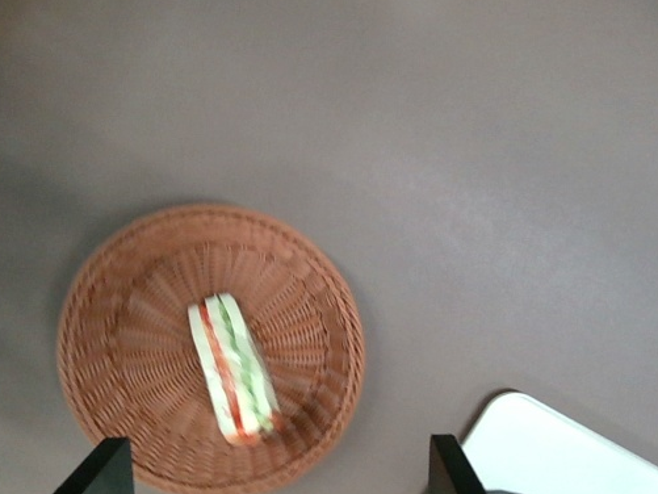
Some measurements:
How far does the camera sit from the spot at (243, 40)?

Roughly 0.511 meters

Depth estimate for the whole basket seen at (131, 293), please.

Roughly 0.520 meters

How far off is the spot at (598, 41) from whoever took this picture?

Roughly 0.520 meters

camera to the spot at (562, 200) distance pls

Roughly 0.534 meters

